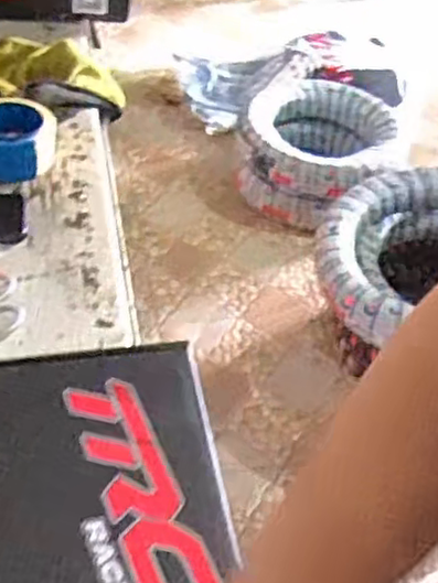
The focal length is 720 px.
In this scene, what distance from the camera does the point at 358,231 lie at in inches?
62.36

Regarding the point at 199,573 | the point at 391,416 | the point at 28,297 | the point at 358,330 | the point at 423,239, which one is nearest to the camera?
the point at 391,416

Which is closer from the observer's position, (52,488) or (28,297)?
(52,488)

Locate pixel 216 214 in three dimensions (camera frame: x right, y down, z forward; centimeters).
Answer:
(-0.7, -22.6, 210.5)

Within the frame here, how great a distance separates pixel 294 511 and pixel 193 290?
1573 mm

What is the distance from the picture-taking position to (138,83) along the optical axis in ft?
8.153

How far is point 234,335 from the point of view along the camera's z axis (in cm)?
179.6

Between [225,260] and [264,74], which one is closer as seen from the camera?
[225,260]

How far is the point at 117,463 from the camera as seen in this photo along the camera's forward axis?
18.86 inches

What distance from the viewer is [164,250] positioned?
6.414 feet

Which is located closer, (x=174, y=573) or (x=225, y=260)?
(x=174, y=573)

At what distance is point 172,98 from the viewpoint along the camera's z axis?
7.988 ft

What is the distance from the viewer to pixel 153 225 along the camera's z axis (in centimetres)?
204.2

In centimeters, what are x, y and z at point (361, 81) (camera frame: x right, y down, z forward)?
(47.9, -71.1, 243.3)

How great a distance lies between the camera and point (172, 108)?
2.421 metres

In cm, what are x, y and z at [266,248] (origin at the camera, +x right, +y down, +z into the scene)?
(13.2, -12.1, 203.3)

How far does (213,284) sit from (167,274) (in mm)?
125

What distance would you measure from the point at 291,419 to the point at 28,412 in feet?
3.961

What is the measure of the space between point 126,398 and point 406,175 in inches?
48.68

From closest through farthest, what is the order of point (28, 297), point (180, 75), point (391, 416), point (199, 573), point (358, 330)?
point (391, 416)
point (199, 573)
point (28, 297)
point (358, 330)
point (180, 75)

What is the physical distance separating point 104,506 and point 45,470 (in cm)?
4.7

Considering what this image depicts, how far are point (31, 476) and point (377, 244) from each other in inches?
50.43

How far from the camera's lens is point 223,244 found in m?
2.014
